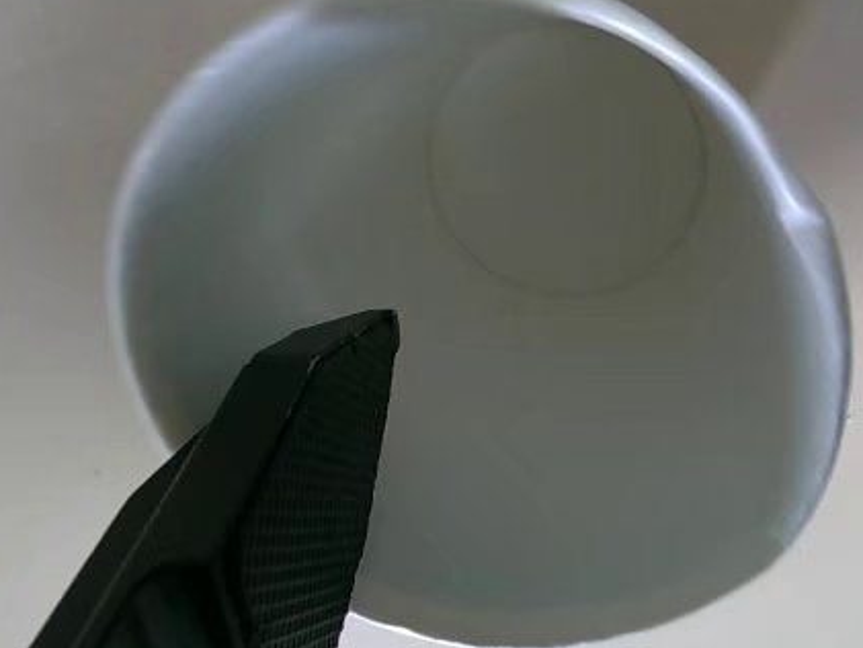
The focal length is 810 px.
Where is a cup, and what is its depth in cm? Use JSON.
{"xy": [482, 152], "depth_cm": 16.1}
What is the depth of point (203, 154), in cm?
8.0
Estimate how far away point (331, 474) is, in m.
0.078
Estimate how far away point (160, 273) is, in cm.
8.1
